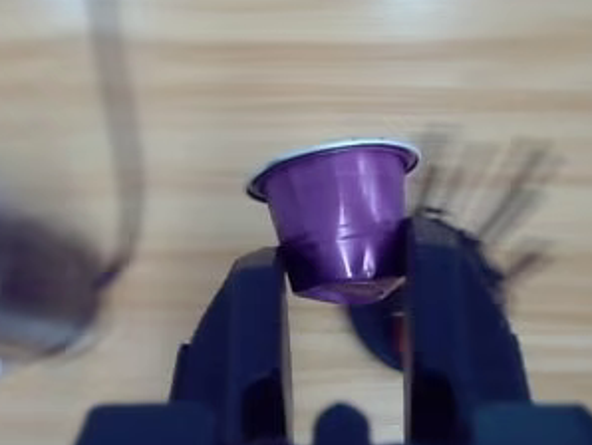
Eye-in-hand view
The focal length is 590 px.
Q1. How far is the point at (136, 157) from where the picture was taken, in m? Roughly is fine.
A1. about 0.45 m

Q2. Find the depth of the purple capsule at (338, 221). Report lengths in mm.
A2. about 117 mm

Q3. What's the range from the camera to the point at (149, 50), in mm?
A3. about 481 mm

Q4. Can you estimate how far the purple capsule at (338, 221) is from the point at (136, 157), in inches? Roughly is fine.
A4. about 14 in

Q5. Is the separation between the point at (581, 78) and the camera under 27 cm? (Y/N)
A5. N

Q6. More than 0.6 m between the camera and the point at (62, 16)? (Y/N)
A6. N

